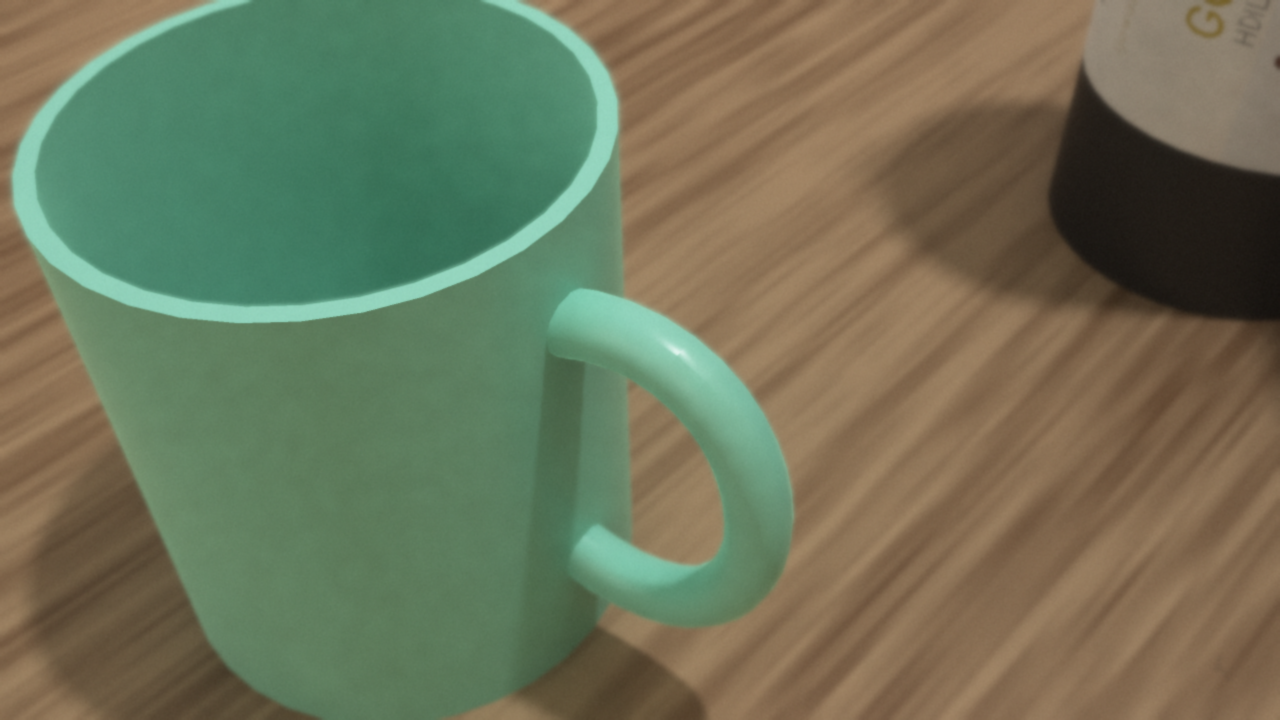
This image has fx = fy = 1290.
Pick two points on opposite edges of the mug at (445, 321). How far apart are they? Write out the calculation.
Real size ≈ 8.0 cm
Edges: (129, 464), (622, 242)
Apparent size = √((622 − 129)² + (464 − 242)²) = 541 px
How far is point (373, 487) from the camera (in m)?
0.177
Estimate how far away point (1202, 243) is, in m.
0.278
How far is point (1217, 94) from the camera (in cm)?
25.6
